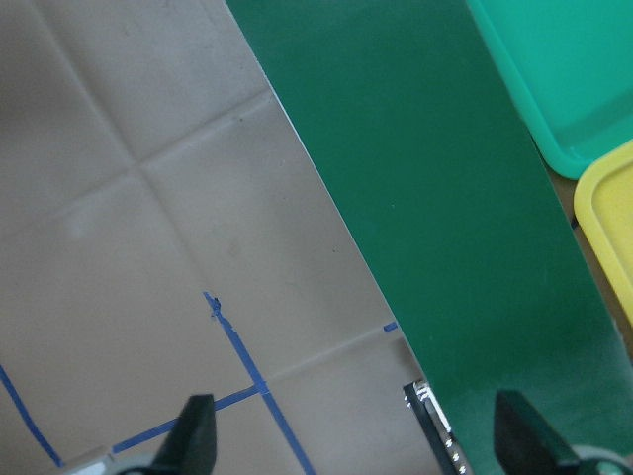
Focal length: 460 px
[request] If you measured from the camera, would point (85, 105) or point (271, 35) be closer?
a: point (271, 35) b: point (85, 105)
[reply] a
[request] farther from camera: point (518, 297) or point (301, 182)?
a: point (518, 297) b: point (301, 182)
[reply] b
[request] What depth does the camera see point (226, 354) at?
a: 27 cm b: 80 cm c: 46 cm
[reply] c
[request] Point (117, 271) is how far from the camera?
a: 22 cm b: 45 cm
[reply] b
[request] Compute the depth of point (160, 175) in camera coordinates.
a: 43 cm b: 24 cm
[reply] a
